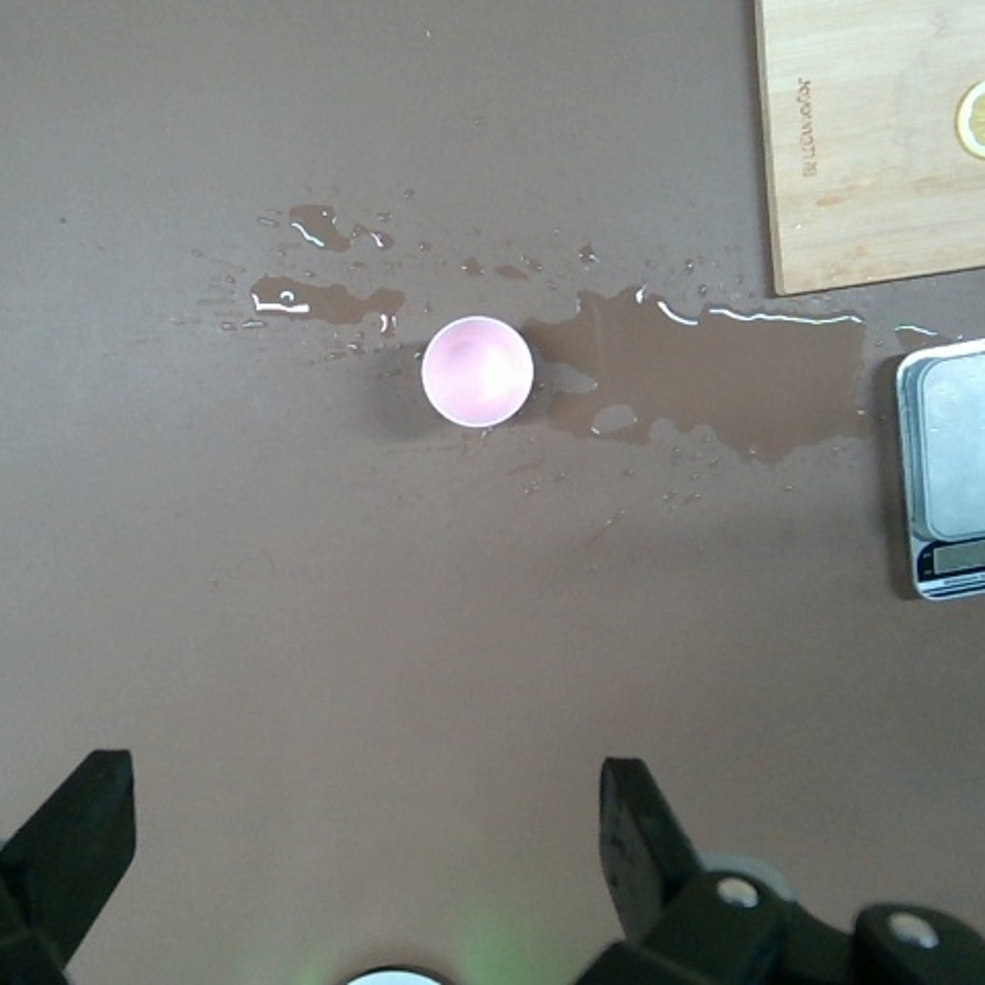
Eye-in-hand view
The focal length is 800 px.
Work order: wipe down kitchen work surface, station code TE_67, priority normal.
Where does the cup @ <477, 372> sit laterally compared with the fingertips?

Just about 5.1 centimetres right.

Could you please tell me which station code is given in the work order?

The station code in the work order is TE_67.

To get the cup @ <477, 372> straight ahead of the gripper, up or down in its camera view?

That's a move up.

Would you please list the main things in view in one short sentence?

I can see a round pink container, spilled liquid, a wooden board with a citrus slice, a silver device with a small display, black gripper fingers and part of a pale round object at the bottom edge.

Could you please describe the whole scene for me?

The photo looks down on a brownish-grey surface with a round pink container standing among puddles and droplets of clear liquid. On the right are a wooden board holding a citrus slice and a silver device with a small display, both partly out of frame. Black gripper parts reach in from the bottom corners, and part of a pale round object shows at the bottom edge.

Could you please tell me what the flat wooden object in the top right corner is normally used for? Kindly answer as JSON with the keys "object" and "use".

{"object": "wooden cutting board", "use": "providing a surface for cutting and preparing food"}

